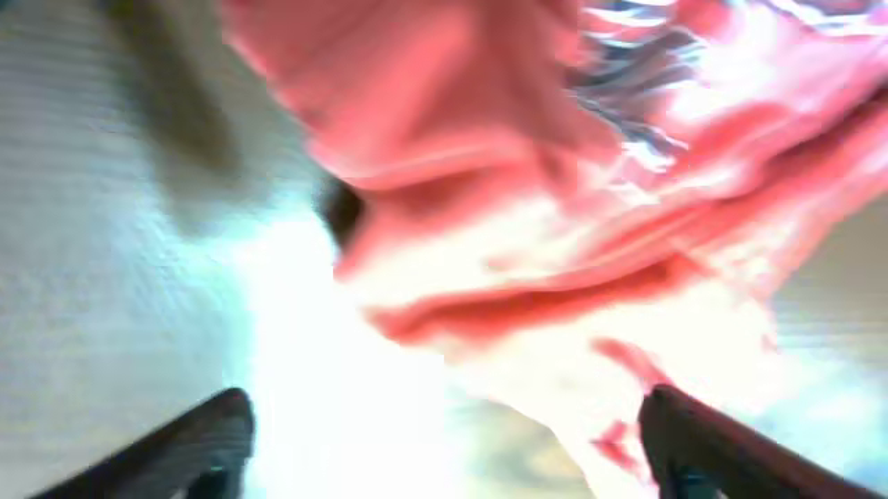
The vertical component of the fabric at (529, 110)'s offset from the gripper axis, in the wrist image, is 5.3 centimetres up.
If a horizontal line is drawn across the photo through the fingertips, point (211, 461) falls below it.
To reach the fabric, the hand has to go right.
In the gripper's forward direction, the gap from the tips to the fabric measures 5.5 centimetres.
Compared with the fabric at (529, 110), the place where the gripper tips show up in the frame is lower.
